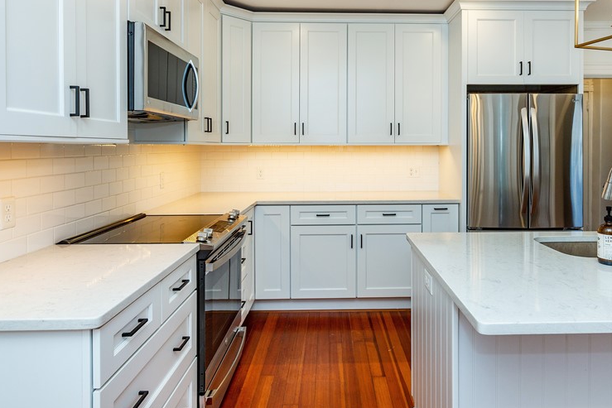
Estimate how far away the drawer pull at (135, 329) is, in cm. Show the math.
Opposite edges: (124, 337), (146, 318)
Physical span ~ 9.3 cm
Span in the image = sqrt((146 - 124)**2 + (337 - 318)**2) = 29 px
Focal length ~ 400 px
Distance = focal length * physical span / span in the image = 400 * 9.3 / 29 = 128.3 cm
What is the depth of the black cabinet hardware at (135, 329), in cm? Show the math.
Opposite edges: (124, 337), (146, 318)
Physical span ~ 9.3 cm
Span in the image = sqrt((146 - 124)**2 + (337 - 318)**2) = 29 px
Distance = focal length * physical span / span in the image = 400 * 9.3 / 29 = 128.3 cm
